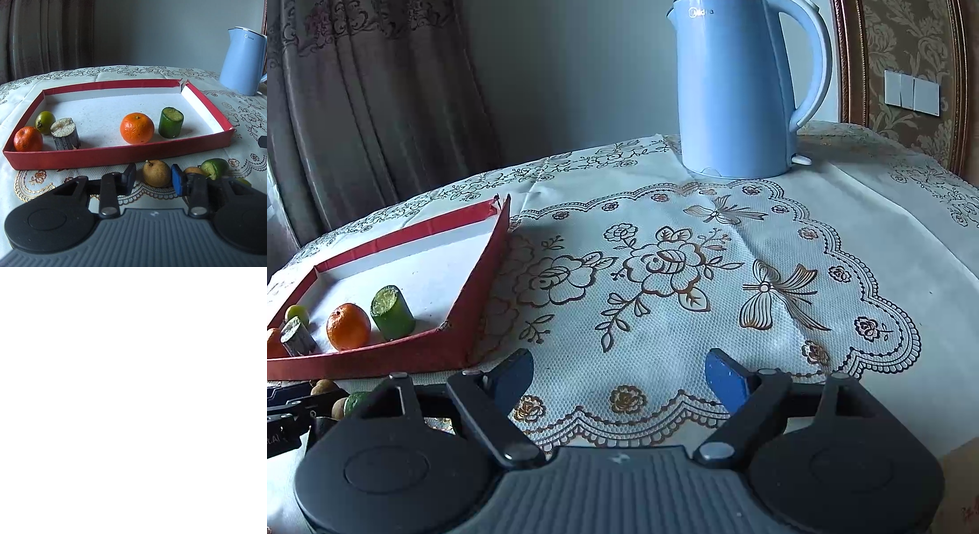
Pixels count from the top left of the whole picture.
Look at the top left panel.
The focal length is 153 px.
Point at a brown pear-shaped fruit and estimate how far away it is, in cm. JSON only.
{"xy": [157, 173], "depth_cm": 14.0}
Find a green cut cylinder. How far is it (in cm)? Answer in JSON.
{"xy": [171, 123], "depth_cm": 20.6}
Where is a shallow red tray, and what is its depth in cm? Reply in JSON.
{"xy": [118, 157], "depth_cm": 15.9}
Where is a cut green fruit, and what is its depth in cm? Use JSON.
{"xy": [214, 167], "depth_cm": 14.7}
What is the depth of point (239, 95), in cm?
42.8
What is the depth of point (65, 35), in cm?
76.2
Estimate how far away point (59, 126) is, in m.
0.164
